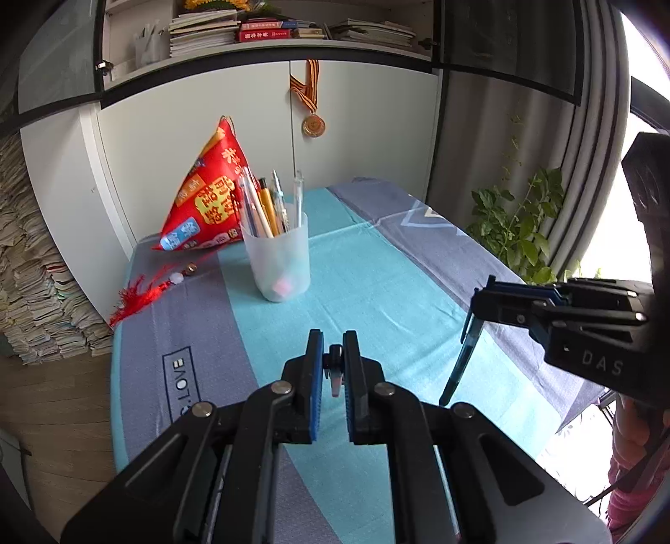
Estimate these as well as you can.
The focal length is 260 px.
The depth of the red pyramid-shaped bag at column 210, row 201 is 304 mm.
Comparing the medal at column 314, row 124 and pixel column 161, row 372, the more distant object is the medal at column 314, row 124.
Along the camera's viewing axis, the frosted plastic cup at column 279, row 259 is 262 mm out.
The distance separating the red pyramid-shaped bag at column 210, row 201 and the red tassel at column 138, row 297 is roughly 172 mm.
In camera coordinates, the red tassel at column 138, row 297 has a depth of 283 mm.
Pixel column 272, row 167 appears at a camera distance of 658 mm.
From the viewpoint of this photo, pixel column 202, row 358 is 236 mm away.
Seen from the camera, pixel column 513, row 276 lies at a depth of 339 mm.
